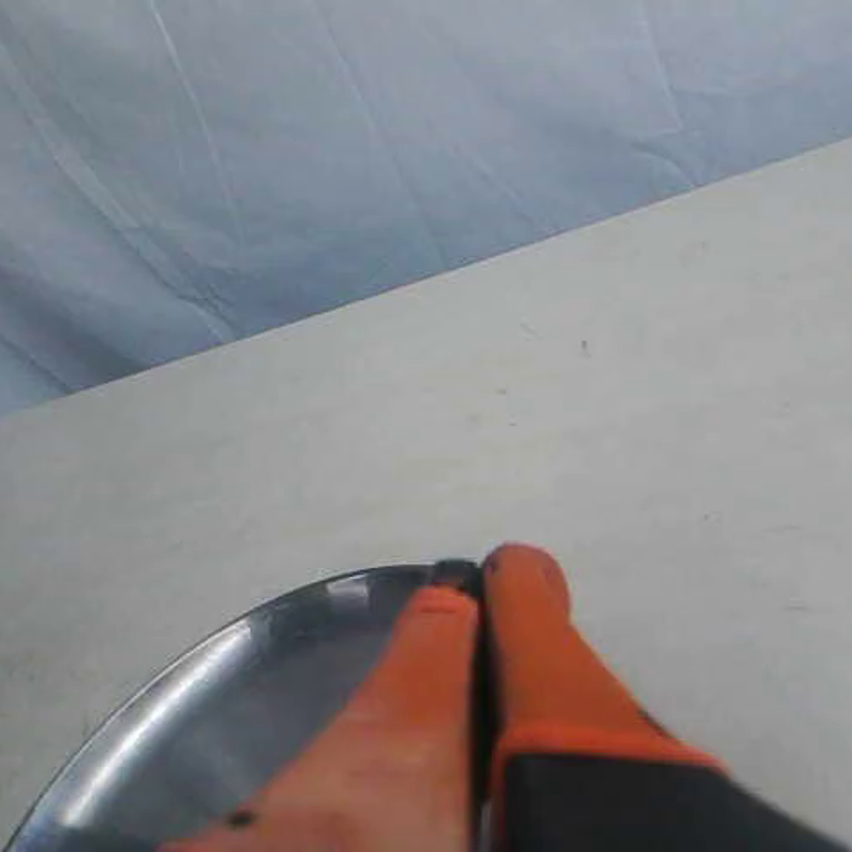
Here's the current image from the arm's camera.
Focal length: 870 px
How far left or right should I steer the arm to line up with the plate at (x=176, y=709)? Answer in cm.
13.5 cm left.

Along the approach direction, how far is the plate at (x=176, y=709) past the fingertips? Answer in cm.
22.8 cm.

